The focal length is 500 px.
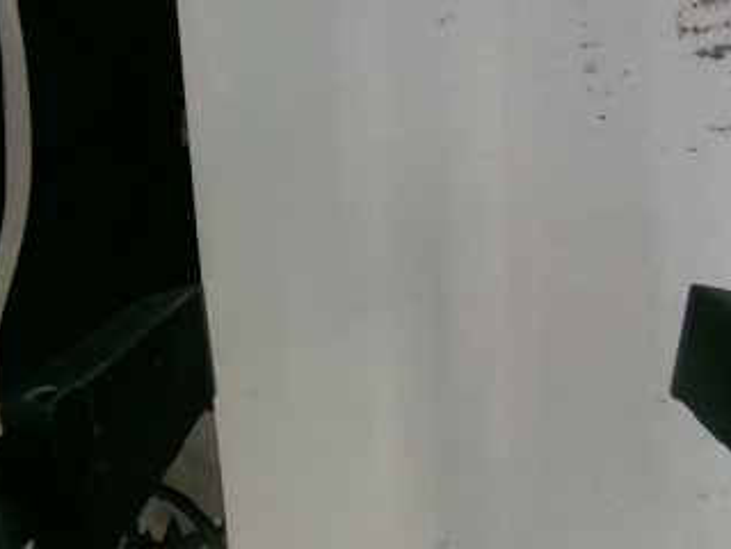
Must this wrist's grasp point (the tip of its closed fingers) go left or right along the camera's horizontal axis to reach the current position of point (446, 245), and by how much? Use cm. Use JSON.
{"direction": "right", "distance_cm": 2.1}

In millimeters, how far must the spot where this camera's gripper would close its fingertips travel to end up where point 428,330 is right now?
112

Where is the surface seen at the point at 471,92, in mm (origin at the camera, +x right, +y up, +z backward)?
(47, 81, -218)

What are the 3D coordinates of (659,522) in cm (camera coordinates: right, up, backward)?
(13.1, -11.0, -21.2)

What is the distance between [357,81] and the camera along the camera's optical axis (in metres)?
0.224

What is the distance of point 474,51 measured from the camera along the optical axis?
218mm

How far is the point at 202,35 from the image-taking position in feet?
0.759

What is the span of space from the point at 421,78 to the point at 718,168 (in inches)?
5.35

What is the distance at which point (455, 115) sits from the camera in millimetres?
219

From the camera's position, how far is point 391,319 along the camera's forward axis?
22.3 centimetres

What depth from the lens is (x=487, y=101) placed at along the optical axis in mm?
217

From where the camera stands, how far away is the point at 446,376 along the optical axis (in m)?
0.221

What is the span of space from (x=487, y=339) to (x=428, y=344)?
2.7cm

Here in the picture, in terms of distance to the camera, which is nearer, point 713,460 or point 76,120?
point 713,460

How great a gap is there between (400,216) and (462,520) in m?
0.140

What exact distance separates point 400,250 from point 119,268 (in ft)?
0.698

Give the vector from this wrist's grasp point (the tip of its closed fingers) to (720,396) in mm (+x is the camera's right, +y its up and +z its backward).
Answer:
(46, -15, 30)

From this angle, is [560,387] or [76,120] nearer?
[560,387]

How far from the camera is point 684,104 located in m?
0.208

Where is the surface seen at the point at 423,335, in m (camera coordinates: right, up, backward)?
(0.026, -0.027, -0.222)

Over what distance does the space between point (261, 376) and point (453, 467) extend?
96 mm

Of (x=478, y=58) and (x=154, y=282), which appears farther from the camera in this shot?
(x=154, y=282)

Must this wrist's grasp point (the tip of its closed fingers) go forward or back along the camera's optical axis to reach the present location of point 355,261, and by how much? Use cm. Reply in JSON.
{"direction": "forward", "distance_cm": 11.3}

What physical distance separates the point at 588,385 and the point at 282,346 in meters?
0.138

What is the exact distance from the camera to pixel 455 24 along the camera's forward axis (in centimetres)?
21.8
